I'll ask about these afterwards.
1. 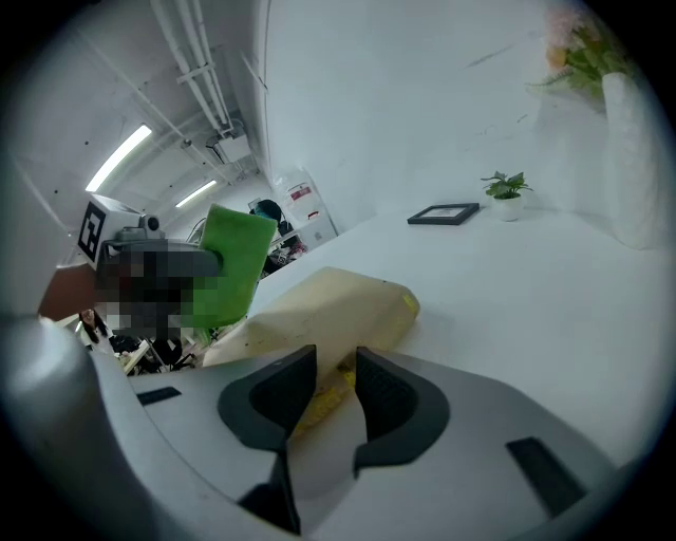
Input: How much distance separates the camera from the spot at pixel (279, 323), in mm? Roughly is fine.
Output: 154 millimetres
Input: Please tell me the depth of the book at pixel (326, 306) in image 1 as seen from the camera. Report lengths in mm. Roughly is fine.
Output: 166 millimetres
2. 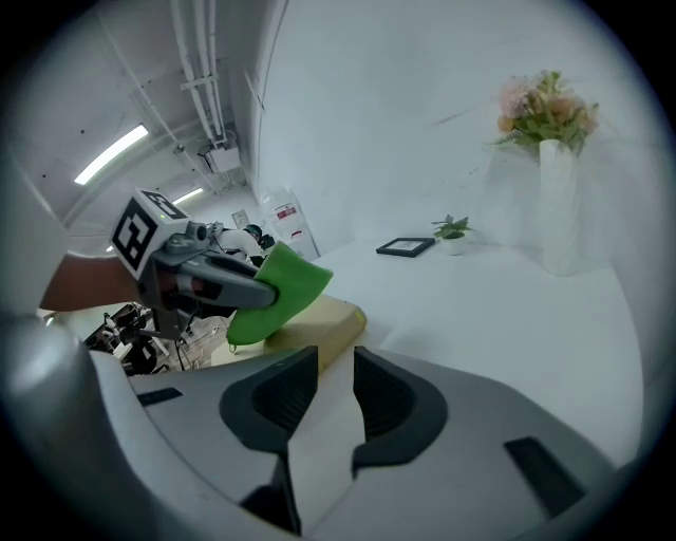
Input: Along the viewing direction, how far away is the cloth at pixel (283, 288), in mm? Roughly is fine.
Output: 173 millimetres
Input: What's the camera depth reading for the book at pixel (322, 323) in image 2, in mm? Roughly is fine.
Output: 223 millimetres
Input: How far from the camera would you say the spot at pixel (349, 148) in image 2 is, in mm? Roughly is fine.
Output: 575 millimetres
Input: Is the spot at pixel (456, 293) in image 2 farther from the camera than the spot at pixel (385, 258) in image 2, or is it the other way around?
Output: The spot at pixel (385, 258) in image 2
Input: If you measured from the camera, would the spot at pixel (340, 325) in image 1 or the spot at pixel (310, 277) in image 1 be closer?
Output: The spot at pixel (340, 325) in image 1
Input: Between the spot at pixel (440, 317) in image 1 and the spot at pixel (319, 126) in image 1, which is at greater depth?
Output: The spot at pixel (319, 126) in image 1
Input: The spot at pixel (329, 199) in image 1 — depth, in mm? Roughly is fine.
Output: 1198 millimetres
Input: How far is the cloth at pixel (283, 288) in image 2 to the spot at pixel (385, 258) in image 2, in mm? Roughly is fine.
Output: 375 millimetres
